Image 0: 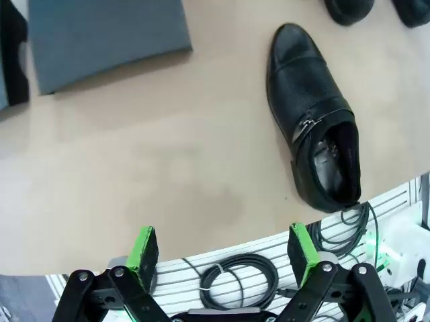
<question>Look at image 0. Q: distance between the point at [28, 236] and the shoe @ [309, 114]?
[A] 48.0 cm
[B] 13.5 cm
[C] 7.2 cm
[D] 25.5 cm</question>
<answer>A</answer>
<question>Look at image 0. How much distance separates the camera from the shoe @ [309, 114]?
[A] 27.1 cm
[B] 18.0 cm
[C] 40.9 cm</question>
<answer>A</answer>
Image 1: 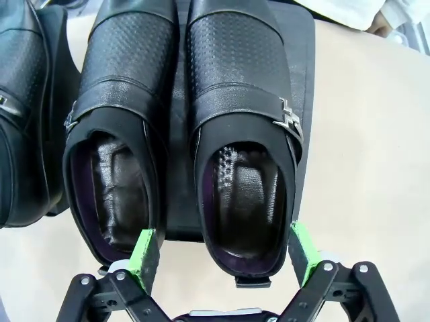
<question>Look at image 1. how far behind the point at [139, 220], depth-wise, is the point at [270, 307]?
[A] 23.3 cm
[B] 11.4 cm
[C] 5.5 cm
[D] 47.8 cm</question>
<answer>B</answer>
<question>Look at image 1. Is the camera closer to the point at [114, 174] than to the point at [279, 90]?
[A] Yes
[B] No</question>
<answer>B</answer>
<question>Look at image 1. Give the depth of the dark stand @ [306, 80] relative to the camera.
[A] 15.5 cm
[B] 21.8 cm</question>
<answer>B</answer>
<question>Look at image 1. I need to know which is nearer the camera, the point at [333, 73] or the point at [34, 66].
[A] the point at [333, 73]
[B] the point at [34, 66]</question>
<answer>B</answer>
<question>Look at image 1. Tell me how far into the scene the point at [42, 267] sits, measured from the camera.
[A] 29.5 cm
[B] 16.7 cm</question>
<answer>A</answer>
